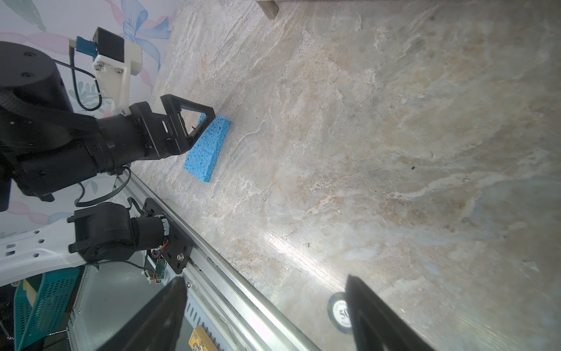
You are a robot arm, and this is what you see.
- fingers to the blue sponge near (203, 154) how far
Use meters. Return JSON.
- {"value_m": 0.325}
